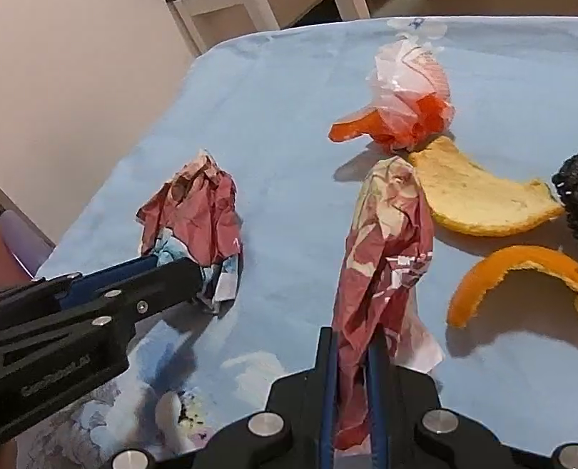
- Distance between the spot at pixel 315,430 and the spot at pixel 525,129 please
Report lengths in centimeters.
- 19.9 centimeters
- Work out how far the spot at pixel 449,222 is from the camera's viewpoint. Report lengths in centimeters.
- 18.0 centimeters
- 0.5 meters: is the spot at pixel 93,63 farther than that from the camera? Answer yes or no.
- yes
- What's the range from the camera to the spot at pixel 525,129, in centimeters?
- 20.6 centimeters
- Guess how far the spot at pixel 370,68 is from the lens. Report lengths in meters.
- 0.294 meters
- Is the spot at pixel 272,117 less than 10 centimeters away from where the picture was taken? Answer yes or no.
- no
